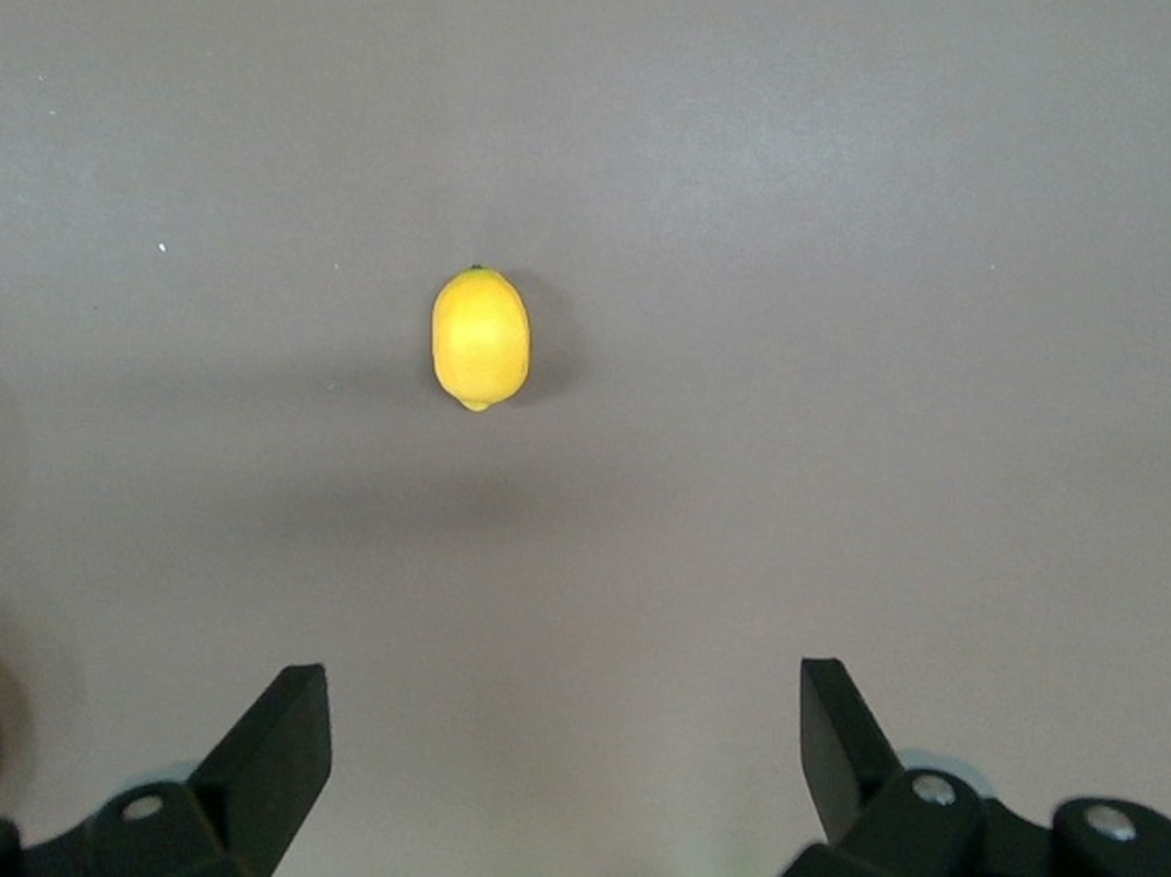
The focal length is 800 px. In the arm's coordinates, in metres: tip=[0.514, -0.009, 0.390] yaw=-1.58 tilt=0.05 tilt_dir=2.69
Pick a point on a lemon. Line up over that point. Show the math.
Lemon: pixel (481, 323)
Going straight down, the gripper lands at: (607, 380)
Offset right in the picture ≈ -0.074 m
Offset up in the picture ≈ 0.045 m
Picture right, in the arm's axes = (cos(yaw), sin(yaw)) = (cos(-1.58), sin(-1.58)) = (-0.009, -1.000)
Picture up, in the arm's axes = (-sin(yaw), cos(yaw)) = (1.000, -0.009)
Move = offset right * picture right + offset up * picture up = -0.074 * (-0.009, -1.000) + 0.045 * (1.000, -0.009) = (0.046, 0.074) m
New position = tip + move = (0.514, -0.009) + (0.046, 0.074) = (0.560, 0.065) m
Length of the move = sqrt(0.046^2 + 0.074^2) = 0.087 m
Already lined up (within 0.02 m)? 0.087 >= 0.02, so no
